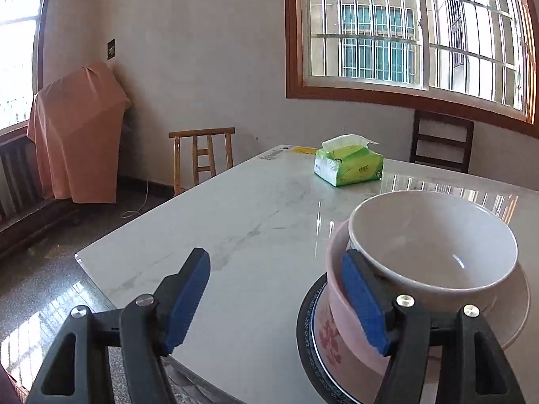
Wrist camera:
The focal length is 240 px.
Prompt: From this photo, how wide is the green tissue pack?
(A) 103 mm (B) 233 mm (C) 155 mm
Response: A

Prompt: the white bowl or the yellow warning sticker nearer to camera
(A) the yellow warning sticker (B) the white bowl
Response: B

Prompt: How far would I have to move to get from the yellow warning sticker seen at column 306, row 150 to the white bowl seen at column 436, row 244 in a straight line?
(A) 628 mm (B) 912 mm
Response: A

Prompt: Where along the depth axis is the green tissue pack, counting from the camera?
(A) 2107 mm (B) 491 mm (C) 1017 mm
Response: B

